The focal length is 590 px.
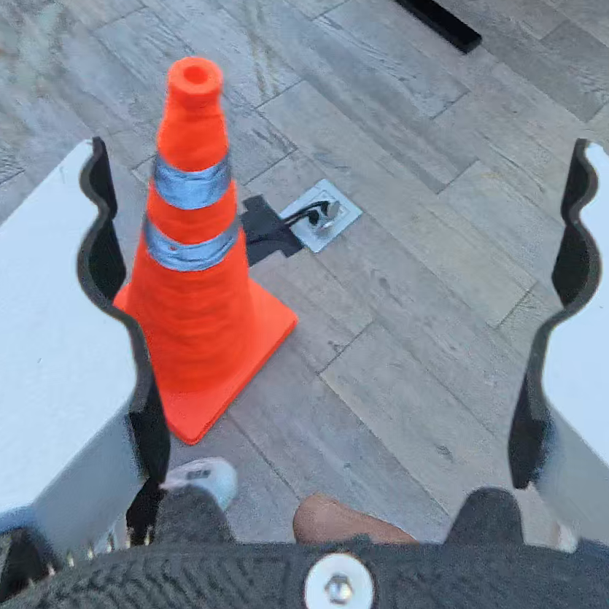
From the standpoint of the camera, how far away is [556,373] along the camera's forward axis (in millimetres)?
75

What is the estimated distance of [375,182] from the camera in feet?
4.367

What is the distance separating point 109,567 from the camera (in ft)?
0.191

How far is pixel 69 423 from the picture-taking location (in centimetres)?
7.3

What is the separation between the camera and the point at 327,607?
0.191ft

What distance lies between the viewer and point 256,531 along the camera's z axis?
3.467 ft

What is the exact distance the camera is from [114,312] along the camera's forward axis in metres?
0.086

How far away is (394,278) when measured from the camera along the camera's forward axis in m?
1.245

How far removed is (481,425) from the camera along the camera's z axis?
1.156m
